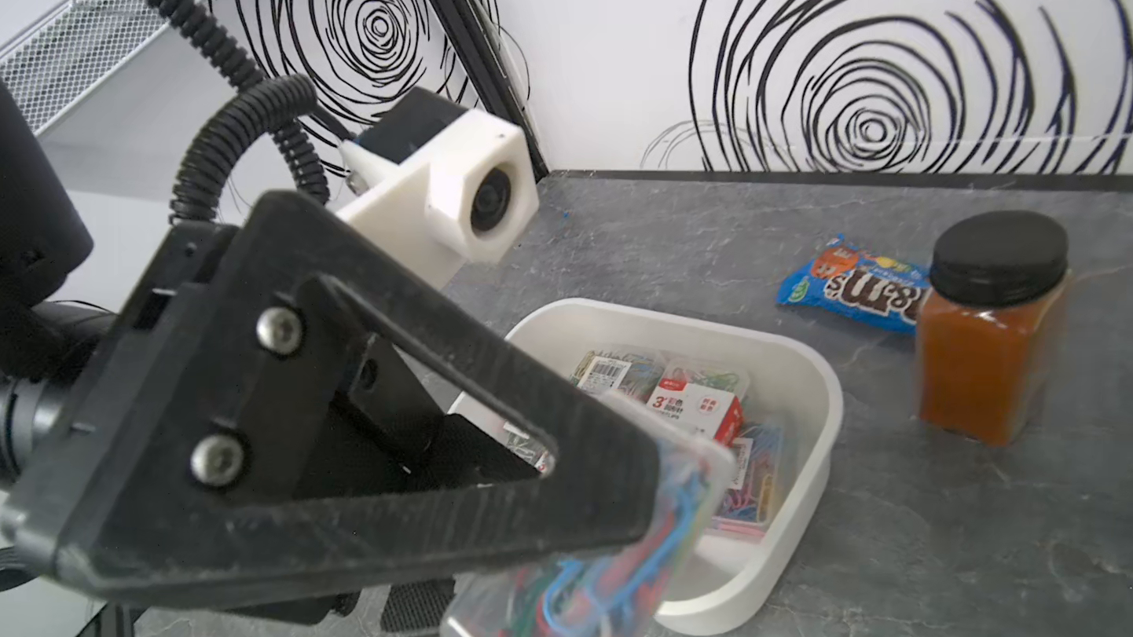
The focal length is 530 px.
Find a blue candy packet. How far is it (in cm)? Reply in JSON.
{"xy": [856, 291], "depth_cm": 34.3}
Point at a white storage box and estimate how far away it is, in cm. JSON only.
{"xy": [823, 414], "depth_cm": 27.4}
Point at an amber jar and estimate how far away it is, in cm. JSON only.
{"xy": [991, 340], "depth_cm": 22.6}
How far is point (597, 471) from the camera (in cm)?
8.5
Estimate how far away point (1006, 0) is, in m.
0.333
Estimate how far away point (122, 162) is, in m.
0.519
